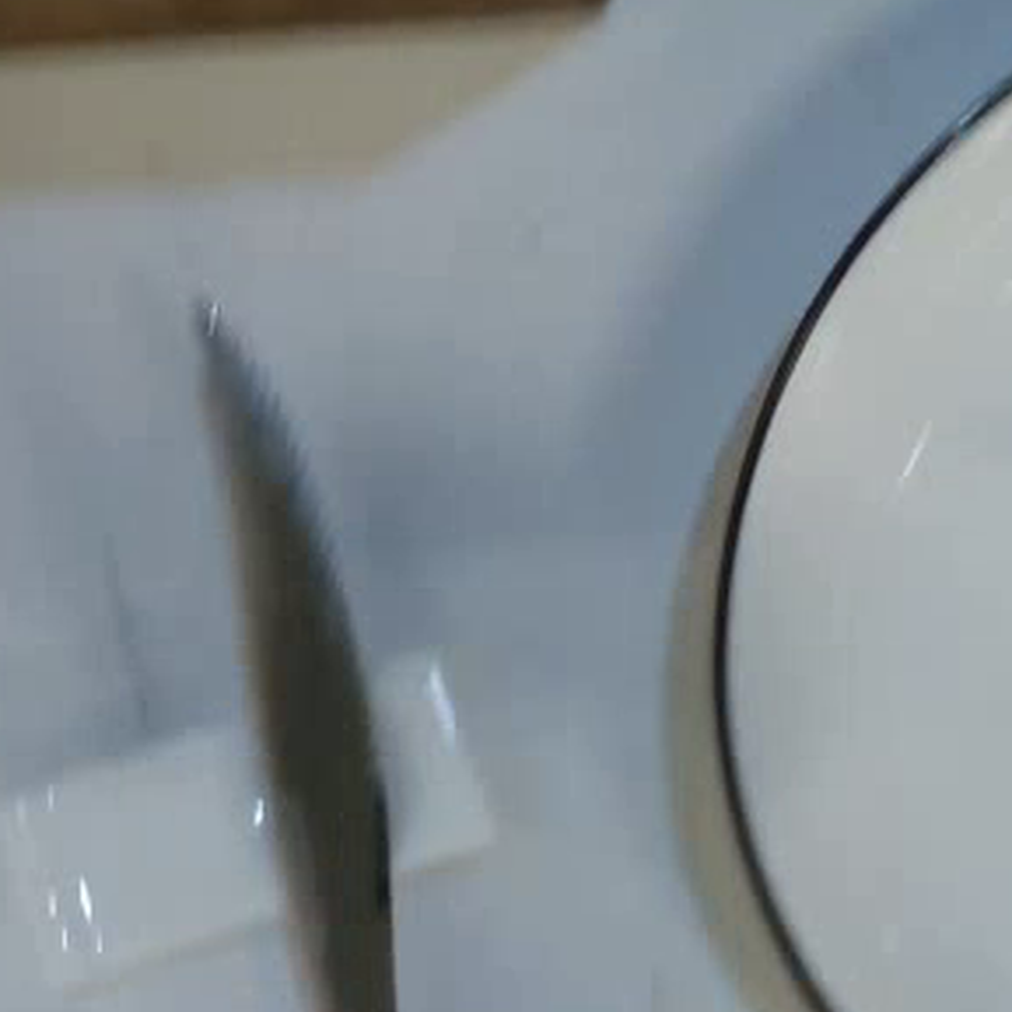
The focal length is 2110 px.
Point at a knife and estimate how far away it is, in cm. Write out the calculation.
Location: (302, 660)
Endpoints: (275, 832), (386, 815)
Apparent size = sqrt((386 - 275)**2 + (832 - 815)**2) = 112 px
Real size ~ 1.7 cm
Distance = focal length * real size / apparent size = 2110 * 1.7 / 112 = 32.0 cm
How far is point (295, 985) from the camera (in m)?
0.320
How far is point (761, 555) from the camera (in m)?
0.295
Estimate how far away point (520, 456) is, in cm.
31.4
